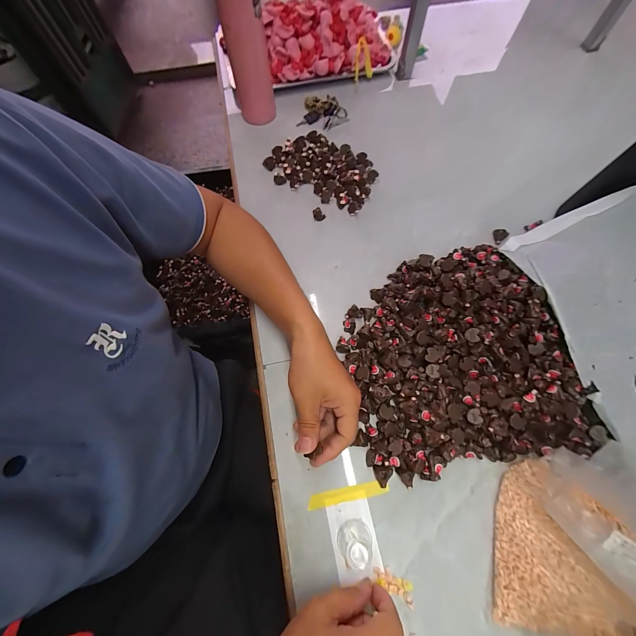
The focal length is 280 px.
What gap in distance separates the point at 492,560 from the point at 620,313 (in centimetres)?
32.7

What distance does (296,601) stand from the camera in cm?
29.3

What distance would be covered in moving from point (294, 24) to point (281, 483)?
2.627ft

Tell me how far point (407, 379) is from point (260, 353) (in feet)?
0.669

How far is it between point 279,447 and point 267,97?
1.937 ft

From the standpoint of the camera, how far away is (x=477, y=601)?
0.298 m

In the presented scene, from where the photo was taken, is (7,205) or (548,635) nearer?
(7,205)

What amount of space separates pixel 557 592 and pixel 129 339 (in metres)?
0.473

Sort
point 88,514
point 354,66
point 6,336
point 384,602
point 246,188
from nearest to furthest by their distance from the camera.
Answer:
point 6,336
point 88,514
point 384,602
point 246,188
point 354,66

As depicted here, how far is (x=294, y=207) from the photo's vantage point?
488mm

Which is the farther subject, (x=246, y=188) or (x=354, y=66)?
(x=354, y=66)

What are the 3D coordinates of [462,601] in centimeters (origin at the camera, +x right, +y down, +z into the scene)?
(15.5, 30.5, 29.8)

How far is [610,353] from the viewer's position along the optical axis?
0.330 m

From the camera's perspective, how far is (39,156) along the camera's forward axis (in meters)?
0.190

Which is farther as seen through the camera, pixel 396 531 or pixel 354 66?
pixel 354 66

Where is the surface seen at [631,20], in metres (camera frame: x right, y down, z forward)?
(0.629, -0.596, 0.558)

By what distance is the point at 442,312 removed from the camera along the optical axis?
37.0cm

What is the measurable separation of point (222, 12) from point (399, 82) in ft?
1.222

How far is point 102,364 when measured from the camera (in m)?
0.219

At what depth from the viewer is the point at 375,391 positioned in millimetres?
345

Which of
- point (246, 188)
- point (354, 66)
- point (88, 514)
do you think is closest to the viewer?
point (88, 514)

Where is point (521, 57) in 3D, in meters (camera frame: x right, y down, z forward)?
(0.471, -0.602, 0.643)

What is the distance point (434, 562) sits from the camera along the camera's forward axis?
0.308 m
